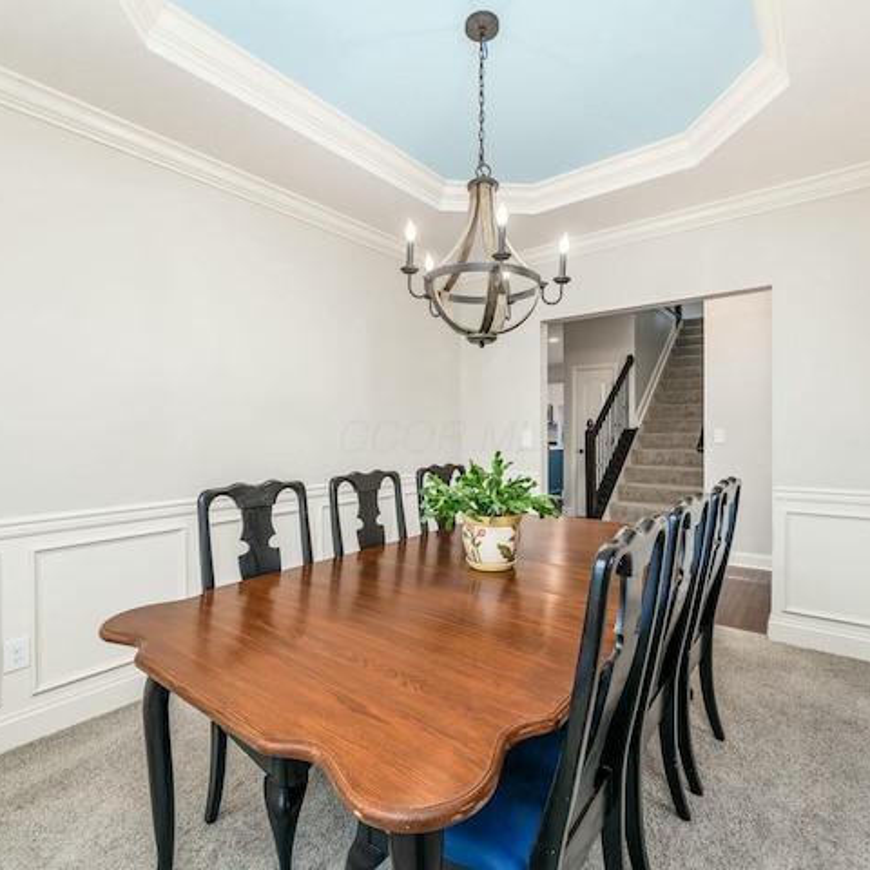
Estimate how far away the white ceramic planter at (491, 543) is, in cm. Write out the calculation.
Opposite edges: (462, 542), (519, 542)
Real size ≈ 19.9 cm
Apparent size = 519 - 462 = 57 px
Focal length ≈ 530 px
Depth = focal length * real size / apparent size = 530 * 19.9 / 57 = 185.0 cm
